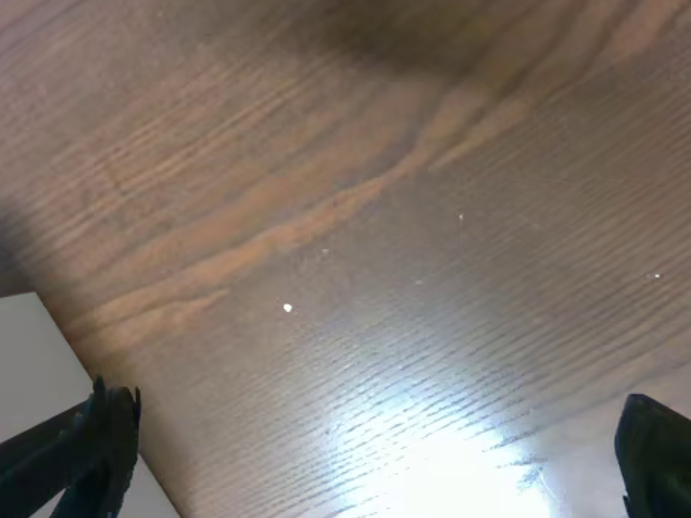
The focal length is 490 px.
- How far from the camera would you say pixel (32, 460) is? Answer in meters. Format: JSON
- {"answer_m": 0.07}
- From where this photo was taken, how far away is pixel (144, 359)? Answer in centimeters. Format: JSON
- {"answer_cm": 31}
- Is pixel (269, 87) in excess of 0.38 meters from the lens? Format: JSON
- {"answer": false}
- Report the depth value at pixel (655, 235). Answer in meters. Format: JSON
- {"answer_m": 0.26}
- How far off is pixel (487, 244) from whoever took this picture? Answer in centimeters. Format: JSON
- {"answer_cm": 27}
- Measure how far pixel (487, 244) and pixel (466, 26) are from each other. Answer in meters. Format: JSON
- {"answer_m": 0.12}
